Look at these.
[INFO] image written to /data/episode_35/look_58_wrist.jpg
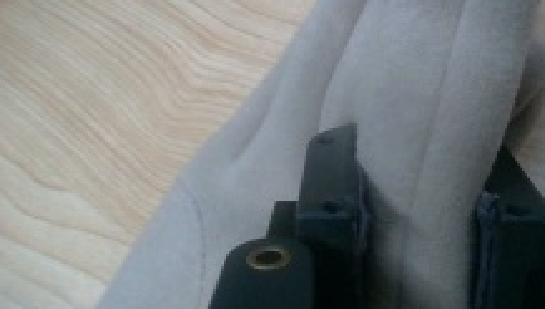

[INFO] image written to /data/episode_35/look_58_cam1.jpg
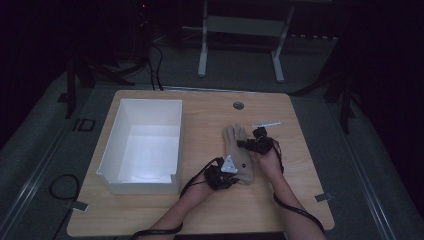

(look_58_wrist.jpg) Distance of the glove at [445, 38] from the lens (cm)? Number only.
8.0
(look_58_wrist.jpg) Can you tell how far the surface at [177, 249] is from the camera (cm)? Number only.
14.3
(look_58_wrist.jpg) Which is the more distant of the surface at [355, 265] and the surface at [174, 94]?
surface at [174, 94]
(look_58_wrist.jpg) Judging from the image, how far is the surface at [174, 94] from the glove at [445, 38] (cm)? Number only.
11.7
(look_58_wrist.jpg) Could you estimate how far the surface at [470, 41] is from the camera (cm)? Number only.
7.8
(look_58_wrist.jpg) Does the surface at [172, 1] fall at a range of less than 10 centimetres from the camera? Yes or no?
no
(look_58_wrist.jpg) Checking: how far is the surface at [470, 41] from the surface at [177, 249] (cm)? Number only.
9.3
